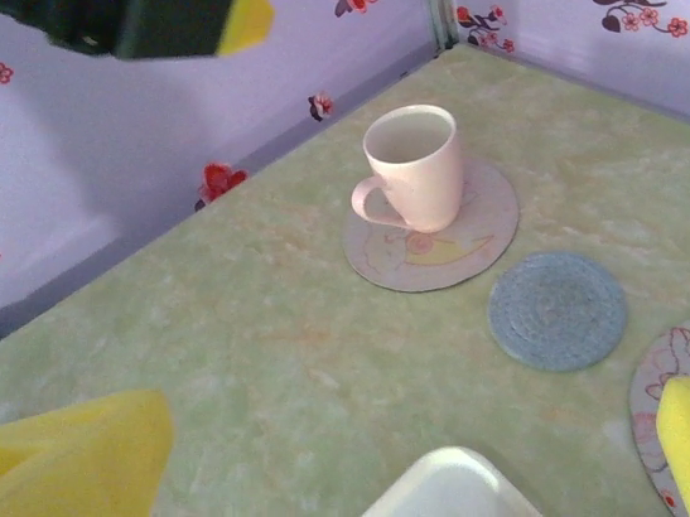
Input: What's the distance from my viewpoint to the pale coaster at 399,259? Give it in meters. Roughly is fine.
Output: 0.46
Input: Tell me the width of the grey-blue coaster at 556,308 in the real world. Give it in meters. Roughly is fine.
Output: 0.10
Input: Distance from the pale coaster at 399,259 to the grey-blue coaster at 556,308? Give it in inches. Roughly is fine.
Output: 6
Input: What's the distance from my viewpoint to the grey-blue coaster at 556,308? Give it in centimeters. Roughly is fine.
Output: 39
